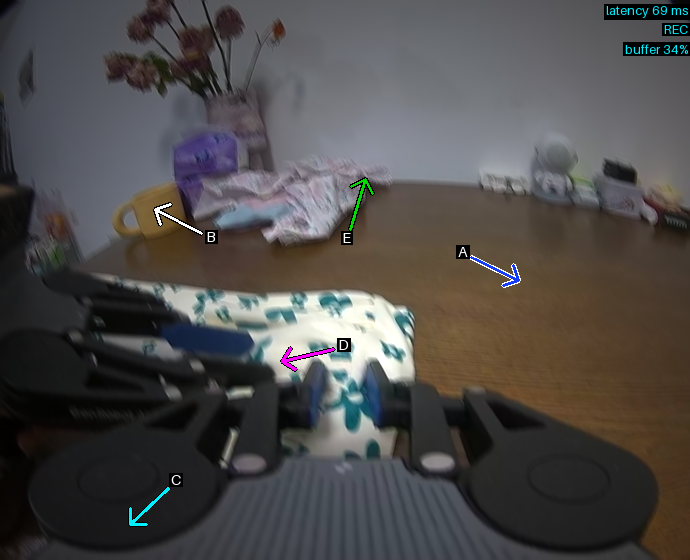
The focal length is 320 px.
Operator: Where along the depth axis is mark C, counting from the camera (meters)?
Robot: 0.031
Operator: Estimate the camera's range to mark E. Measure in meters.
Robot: 0.592
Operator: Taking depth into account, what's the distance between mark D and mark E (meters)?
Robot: 0.492
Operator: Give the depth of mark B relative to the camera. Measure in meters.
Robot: 0.492
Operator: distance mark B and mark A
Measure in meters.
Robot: 0.567
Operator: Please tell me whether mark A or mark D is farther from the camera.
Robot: mark A
